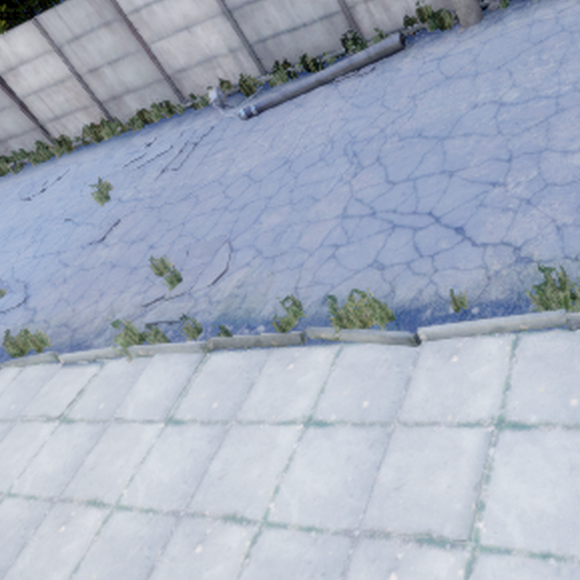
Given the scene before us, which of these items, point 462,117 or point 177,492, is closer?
point 177,492

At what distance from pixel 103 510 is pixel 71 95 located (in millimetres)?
16072

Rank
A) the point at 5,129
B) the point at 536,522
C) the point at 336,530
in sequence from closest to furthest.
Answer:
the point at 536,522 < the point at 336,530 < the point at 5,129

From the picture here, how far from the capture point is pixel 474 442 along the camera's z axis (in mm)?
5282

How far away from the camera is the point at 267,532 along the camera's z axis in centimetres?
587

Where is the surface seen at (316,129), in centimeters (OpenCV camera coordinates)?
(54, -313, 1215)

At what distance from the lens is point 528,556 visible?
4422mm

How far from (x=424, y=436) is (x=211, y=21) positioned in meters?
13.6

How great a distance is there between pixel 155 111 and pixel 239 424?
13553 millimetres

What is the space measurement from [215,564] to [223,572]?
139 millimetres

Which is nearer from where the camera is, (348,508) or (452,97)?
(348,508)

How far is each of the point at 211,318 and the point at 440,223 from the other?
335 cm

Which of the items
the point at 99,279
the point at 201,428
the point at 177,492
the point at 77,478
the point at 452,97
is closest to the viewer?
the point at 177,492

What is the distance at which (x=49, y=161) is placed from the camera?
70.8 ft

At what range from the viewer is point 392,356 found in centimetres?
655

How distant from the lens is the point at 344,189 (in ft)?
31.9

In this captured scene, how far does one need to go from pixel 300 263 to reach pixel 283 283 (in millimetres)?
379

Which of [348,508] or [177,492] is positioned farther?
[177,492]

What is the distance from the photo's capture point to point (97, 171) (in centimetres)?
1774

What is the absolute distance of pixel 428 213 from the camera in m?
8.05

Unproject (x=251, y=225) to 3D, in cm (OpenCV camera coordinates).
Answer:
(-56, -108, 1047)

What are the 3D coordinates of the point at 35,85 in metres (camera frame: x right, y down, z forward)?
(-7.71, -6.44, 20.61)

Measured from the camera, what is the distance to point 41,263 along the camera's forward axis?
14.3 meters
